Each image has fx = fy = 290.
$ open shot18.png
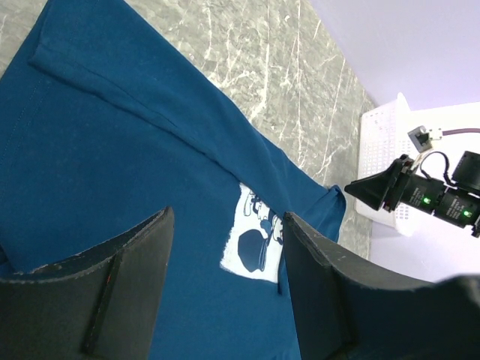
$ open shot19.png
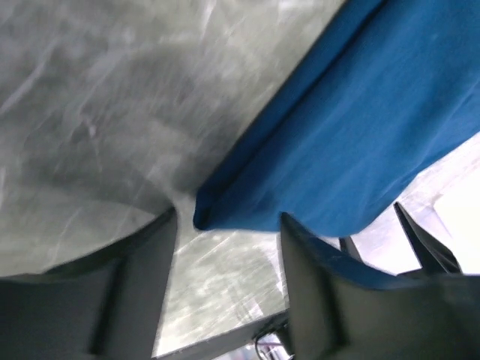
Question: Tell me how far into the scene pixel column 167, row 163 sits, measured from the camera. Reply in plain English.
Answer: It's about 122 millimeters away.

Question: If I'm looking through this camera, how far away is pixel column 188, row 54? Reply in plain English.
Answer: Approximately 92 millimeters.

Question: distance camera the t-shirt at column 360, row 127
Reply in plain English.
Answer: Roughly 163 millimeters.

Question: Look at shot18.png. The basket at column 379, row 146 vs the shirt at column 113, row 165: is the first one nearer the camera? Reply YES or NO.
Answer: NO

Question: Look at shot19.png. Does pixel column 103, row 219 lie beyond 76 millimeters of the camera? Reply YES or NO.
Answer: YES

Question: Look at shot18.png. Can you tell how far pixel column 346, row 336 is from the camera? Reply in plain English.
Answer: Roughly 63 millimeters.

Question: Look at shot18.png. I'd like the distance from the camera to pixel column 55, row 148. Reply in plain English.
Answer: 219 millimeters or so.

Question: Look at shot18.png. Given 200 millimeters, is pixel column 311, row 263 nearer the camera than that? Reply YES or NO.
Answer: YES

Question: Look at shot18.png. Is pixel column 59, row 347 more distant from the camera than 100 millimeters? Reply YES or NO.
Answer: NO

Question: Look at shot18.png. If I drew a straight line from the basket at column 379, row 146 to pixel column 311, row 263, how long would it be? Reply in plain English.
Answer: I'd say 746 millimeters.

